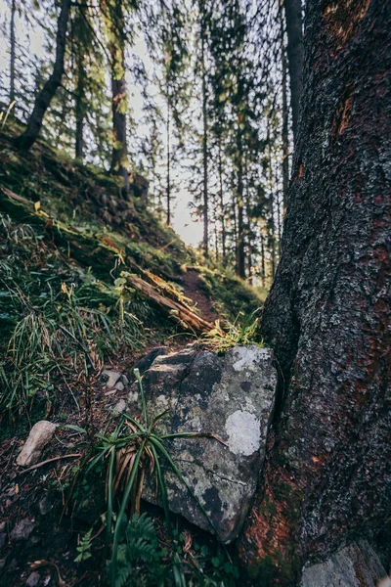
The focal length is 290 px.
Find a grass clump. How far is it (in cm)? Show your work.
Position in the image: (130, 474)
Edges: (114, 586), (136, 369)
Size in the image = √((136 − 114)² + (586 − 369)²) = 218 px
Physical size ≈ 46.1 cm
Distance from the camera = focal length × physical size ÷ size in the image = 290 × 46.1 ÷ 218 = 61.3 cm
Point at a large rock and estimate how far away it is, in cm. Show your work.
Position in the image: (217, 413)
Edges: (211, 352), (223, 540)
Size in the image = √((223 − 211)² + (540 − 352)²) = 188 px
Physical size ≈ 44.6 cm
Distance from the camera = focal length × physical size ÷ size in the image = 290 × 44.6 ÷ 188 = 68.8 cm
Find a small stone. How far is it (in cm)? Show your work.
Position in the image: (36, 442)
Edges: (21, 466), (50, 422)
Size in the image = √((50 − 21)² + (466 − 422)²) = 53 px
Physical size ≈ 12.8 cm
Distance from the camera = focal length × physical size ÷ size in the image = 290 × 12.8 ÷ 53 = 70.0 cm
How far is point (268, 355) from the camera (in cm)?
75.1
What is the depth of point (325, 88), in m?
0.648
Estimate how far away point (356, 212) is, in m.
0.592
